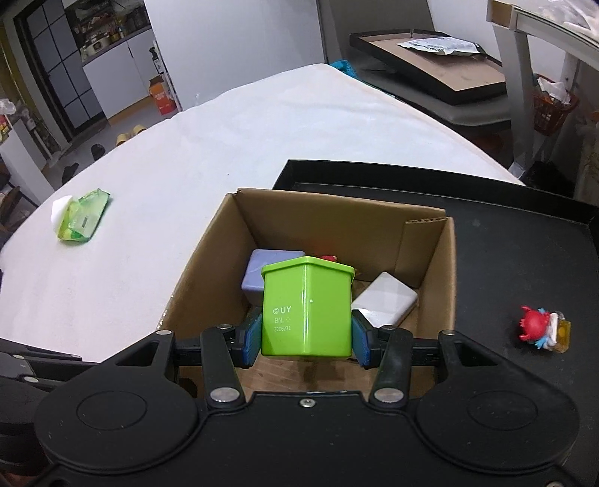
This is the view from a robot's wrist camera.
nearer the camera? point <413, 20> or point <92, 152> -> point <413, 20>
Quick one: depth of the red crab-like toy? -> 16.4 cm
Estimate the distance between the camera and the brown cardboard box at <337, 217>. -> 18.4 cm
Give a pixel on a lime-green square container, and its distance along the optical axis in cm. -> <307, 311>, 11.5 cm
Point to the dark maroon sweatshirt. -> I can't see the dark maroon sweatshirt here.
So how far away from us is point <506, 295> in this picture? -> 20.8 cm
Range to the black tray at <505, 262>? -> 22.6 cm
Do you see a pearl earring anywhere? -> no
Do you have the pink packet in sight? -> no
